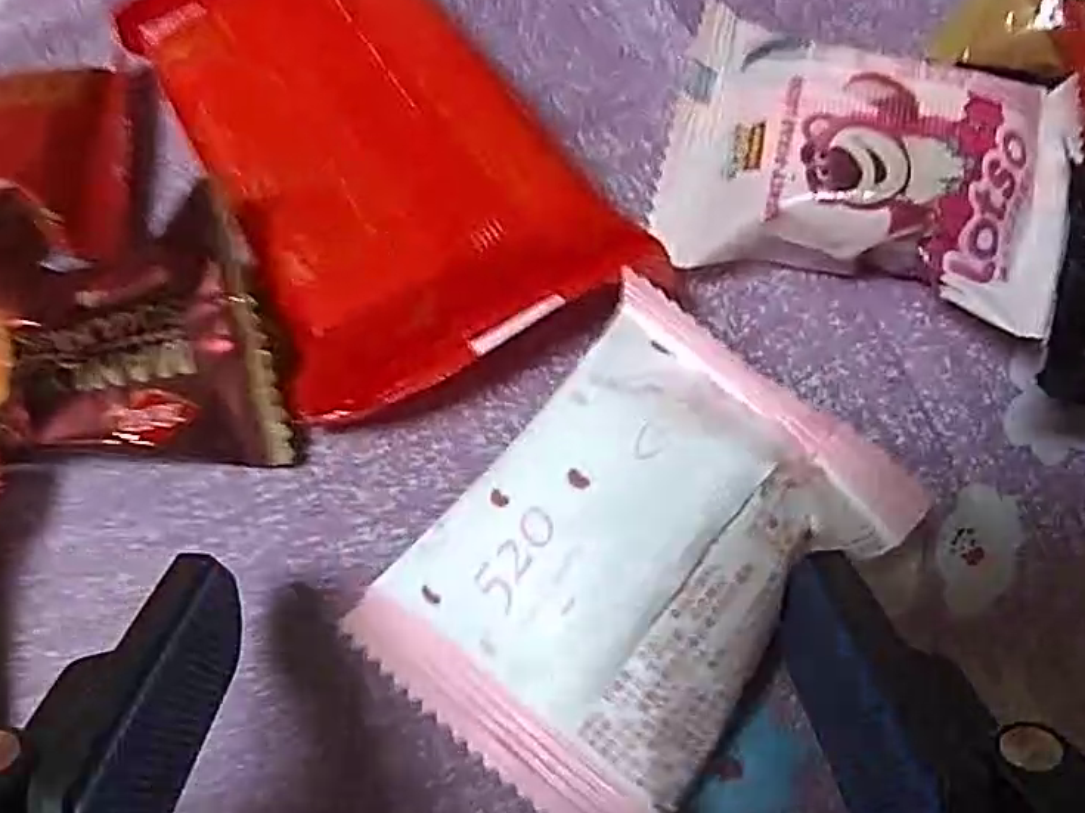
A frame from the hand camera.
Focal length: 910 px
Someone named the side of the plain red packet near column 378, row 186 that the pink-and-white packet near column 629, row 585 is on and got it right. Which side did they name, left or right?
Right
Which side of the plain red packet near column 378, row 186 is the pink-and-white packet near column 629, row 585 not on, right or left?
Left
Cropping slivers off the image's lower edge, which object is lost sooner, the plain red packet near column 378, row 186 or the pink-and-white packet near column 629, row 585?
The pink-and-white packet
